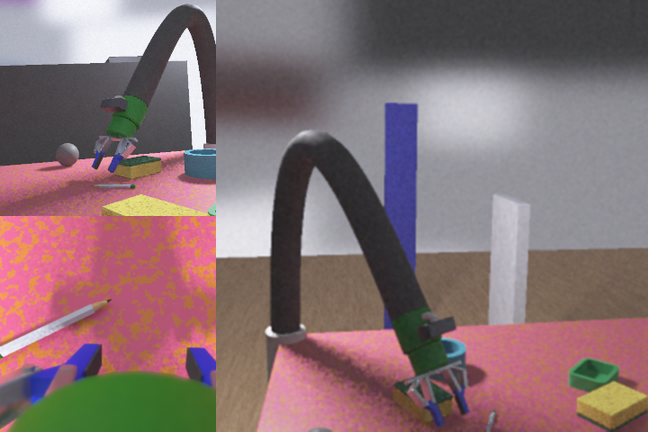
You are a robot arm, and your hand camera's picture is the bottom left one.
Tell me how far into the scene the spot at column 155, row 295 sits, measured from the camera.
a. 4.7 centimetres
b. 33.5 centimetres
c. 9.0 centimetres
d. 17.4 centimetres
d
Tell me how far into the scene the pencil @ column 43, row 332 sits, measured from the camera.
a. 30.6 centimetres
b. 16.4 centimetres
b
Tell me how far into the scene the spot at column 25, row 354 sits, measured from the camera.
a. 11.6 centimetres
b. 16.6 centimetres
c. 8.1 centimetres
b
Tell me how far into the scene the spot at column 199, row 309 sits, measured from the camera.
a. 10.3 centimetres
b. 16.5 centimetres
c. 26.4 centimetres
b
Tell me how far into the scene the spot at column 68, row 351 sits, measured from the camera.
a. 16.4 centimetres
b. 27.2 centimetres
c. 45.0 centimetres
a
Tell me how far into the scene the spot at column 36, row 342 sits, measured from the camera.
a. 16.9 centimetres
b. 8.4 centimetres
a
